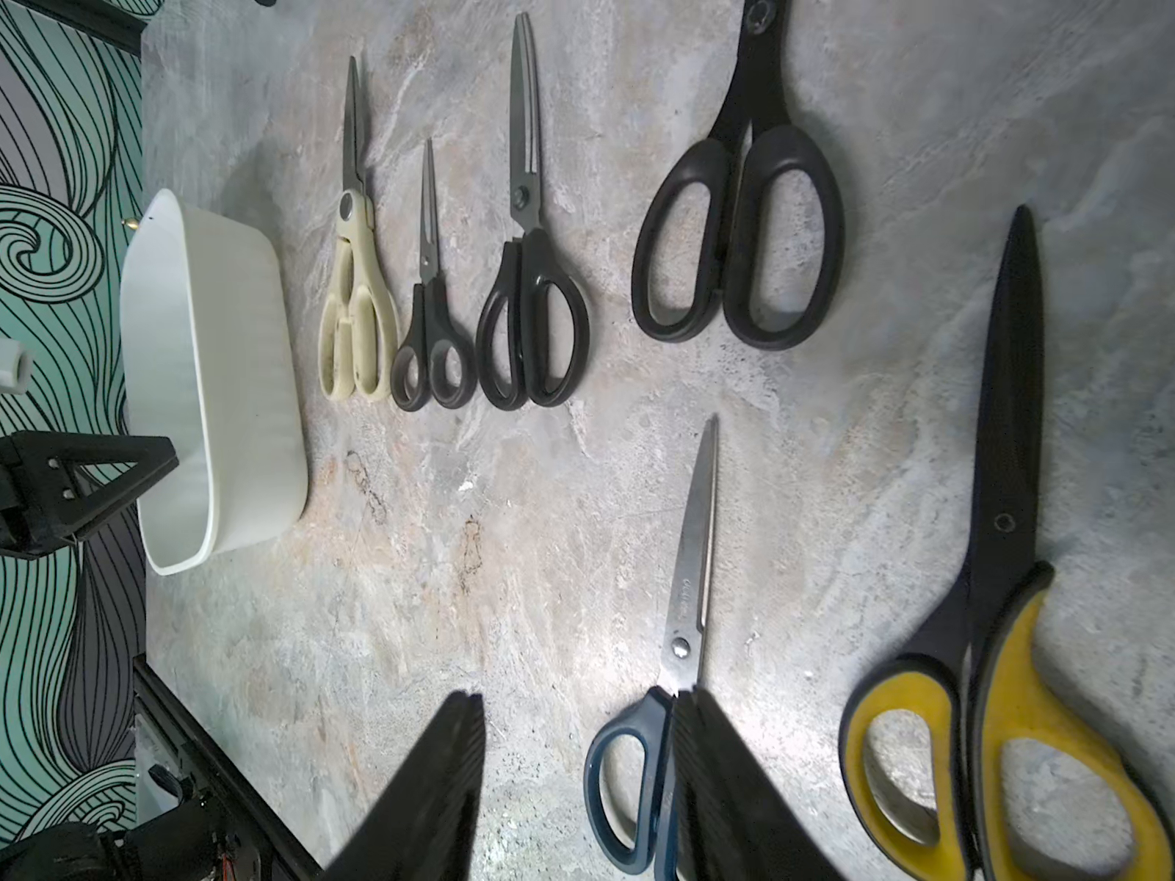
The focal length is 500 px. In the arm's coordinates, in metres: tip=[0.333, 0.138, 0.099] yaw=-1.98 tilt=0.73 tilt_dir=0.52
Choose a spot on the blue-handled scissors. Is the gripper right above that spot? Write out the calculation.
Blue-handled scissors: pixel (646, 723)
Spot straight below the gripper: (734, 576)
Offset right in the picture ≈ -0.029 m
Offset up in the picture ≈ -0.058 m
Picture right, in the arm's axes = (cos(yaw), sin(yaw)) = (cos(-1.98), sin(-1.98)) = (-0.398, -0.917)
Picture up, in the arm's axes = (-sin(yaw), cos(yaw)) = (0.917, -0.398)
Move = offset right × picture right + offset up × picture up = -0.029 × (-0.398, -0.917) + (-0.058) × (0.917, -0.398) = (-0.042, 0.050) m
Goal = tip + move = (0.333, 0.138) + (-0.042, 0.050) = (0.291, 0.188) m
Length of the move = √((-0.042)² + 0.050²) = 0.065 m
Lined up (within 0.02 m)? 0.065 ≥ 0.02, so no
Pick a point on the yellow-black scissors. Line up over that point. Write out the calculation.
Yellow-black scissors: pixel (960, 677)
Spot straight below the gripper: (734, 576)
Offset right in the picture ≈ 0.064 m
Offset up in the picture ≈ -0.012 m
Picture right, in the arm's axes = (cos(yaw), sin(yaw)) = (cos(-1.98), sin(-1.98)) = (-0.398, -0.917)
Picture up, in the arm's axes = (-sin(yaw), cos(yaw)) = (0.917, -0.398)
Move = offset right × picture right + offset up × picture up = 0.064 × (-0.398, -0.917) + (-0.012) × (0.917, -0.398) = (-0.036, -0.054) m
Goal = tip + move = (0.333, 0.138) + (-0.036, -0.054) = (0.297, 0.084) m
Length of the move = √((-0.036)² + (-0.054)²) = 0.065 m
Lined up before moving (within 0.02 m)? 0.065 ≥ 0.02, so no
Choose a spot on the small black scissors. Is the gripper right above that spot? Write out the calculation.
Small black scissors: pixel (529, 273)
Spot straight below the gripper: (734, 576)
Offset right in the picture ≈ -0.088 m
Offset up in the picture ≈ 0.110 m
Picture right, in the arm's axes = (cos(yaw), sin(yaw)) = (cos(-1.98), sin(-1.98)) = (-0.398, -0.917)
Picture up, in the arm's axes = (-sin(yaw), cos(yaw)) = (0.917, -0.398)
Move = offset right × picture right + offset up × picture up = -0.088 × (-0.398, -0.917) + 0.110 × (0.917, -0.398) = (0.136, 0.037) m
Goal = tip + move = (0.333, 0.138) + (0.136, 0.037) = (0.469, 0.175) m
Length of the move = √(0.136² + 0.037²) = 0.141 m
Lined up (within 0.02 m)? 0.141 ≥ 0.02, so no
